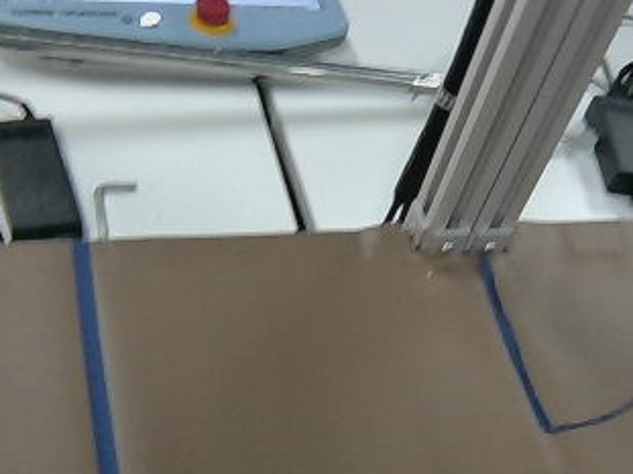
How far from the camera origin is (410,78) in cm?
90.9

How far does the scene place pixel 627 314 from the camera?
26.25 inches

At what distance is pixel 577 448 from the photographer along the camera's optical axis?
566 mm

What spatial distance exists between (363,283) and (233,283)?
0.087 meters

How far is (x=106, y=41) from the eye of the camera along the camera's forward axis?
0.794m

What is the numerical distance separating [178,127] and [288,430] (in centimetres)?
35.4

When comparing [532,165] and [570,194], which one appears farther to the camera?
[570,194]

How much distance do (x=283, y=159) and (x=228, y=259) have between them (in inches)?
8.39

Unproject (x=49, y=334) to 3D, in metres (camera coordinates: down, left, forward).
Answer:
(0.055, 0.149, 0.544)

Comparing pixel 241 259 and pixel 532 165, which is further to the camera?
pixel 241 259

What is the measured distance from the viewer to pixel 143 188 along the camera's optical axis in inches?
29.51

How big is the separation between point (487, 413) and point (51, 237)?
0.319 metres

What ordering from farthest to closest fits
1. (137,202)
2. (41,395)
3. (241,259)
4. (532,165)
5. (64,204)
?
(137,202) > (64,204) > (241,259) > (532,165) > (41,395)

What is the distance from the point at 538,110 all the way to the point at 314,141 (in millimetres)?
327

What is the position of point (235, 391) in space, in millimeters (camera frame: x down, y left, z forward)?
(89, 46, 543)

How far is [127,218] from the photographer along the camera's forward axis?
2.372 ft

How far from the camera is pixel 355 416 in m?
0.547

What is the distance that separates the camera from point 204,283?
59.7 cm

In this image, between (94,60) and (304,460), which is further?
(94,60)

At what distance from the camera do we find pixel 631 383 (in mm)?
617

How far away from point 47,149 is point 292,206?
0.614ft

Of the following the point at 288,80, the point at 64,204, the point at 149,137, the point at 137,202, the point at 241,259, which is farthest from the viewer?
the point at 288,80

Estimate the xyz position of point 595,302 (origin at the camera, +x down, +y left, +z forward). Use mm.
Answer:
(47, -201, 667)
